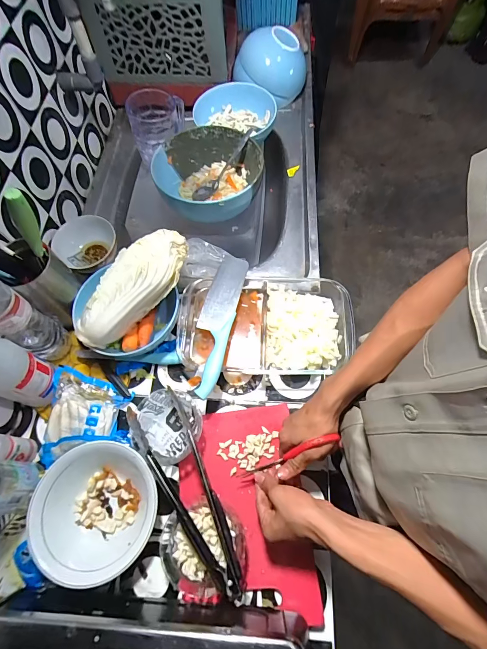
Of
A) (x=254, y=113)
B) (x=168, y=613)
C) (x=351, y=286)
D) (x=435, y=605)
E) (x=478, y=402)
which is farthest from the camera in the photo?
(x=351, y=286)

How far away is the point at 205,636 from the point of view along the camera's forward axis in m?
0.34

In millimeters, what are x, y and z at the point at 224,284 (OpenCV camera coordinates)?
(-33, -69, 568)

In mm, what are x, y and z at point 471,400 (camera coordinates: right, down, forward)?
(173, 58, 248)

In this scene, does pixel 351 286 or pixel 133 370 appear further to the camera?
pixel 351 286

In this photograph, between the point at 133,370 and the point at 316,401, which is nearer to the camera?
the point at 316,401

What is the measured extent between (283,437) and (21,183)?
22.08 inches

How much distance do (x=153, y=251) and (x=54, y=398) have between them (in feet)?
0.91

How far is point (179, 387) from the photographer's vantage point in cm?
55.3

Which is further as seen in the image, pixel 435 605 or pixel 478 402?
pixel 435 605

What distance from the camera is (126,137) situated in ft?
2.40

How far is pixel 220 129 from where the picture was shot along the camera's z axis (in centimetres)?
60.4

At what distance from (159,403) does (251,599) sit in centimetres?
29.3

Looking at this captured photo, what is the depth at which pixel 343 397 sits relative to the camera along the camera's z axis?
1.351ft

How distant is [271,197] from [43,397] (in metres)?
0.65

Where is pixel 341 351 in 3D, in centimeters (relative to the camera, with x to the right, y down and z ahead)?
(15.8, 4.4, 52.8)

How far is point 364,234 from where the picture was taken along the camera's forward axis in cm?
157.0

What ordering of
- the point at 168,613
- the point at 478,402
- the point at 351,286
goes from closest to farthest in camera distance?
the point at 478,402, the point at 168,613, the point at 351,286

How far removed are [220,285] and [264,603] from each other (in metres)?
0.46

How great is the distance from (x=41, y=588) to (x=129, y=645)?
17.4cm

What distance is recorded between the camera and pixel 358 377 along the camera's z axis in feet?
1.32

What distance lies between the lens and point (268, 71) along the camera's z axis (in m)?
0.72

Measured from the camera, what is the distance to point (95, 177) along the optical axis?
0.71 metres
